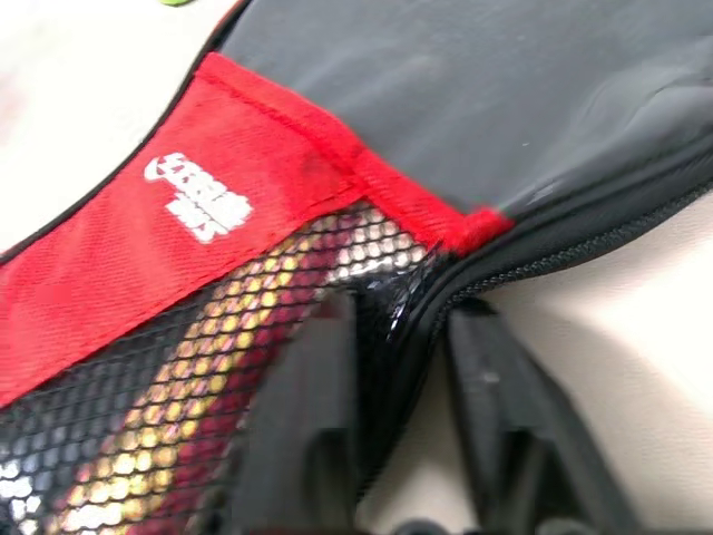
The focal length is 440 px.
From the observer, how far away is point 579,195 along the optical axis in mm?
84

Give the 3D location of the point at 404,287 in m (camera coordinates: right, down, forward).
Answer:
(0.011, 0.004, 0.089)

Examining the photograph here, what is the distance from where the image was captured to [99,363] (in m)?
0.104

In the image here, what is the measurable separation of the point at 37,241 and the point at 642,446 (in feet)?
0.574

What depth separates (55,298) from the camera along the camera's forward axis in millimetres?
115

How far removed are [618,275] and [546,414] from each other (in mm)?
39

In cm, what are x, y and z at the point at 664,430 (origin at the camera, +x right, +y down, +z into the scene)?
(5.9, 3.1, 8.2)

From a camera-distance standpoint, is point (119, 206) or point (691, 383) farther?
point (119, 206)

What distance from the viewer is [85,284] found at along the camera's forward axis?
0.115 m

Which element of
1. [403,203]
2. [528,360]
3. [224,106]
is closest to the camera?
[528,360]

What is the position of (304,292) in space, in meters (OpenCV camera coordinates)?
(-0.010, 0.006, 0.100)

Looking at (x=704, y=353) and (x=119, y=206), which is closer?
(x=704, y=353)

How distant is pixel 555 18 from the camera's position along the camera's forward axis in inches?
4.32

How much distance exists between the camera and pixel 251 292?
4.00 inches

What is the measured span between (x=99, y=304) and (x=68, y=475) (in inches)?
1.58

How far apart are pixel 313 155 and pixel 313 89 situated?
2.5cm

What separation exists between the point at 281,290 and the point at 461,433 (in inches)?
1.96

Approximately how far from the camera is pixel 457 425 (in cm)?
7.6

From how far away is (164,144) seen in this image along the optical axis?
0.136 metres

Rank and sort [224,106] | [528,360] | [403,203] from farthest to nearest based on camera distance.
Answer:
[224,106] > [403,203] > [528,360]

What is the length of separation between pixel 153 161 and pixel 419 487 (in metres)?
0.114

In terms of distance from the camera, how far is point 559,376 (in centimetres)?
8.3

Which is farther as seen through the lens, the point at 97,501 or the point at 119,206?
the point at 119,206
